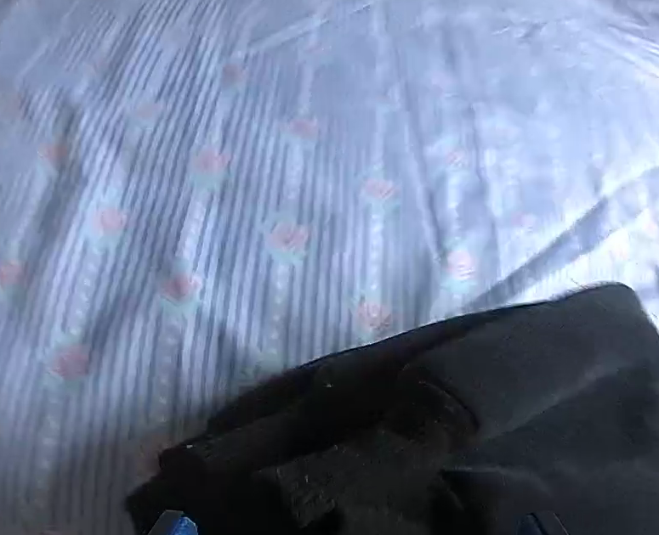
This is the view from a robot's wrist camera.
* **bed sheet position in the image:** (192, 145)
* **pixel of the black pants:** (448, 486)
